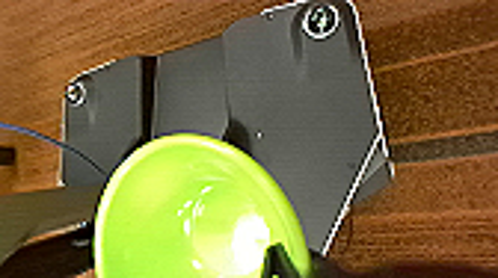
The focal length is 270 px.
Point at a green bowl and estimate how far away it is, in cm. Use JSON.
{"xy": [197, 211], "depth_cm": 16.0}
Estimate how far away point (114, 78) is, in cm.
58.5
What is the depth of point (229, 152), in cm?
12.9
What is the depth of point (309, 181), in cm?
39.6
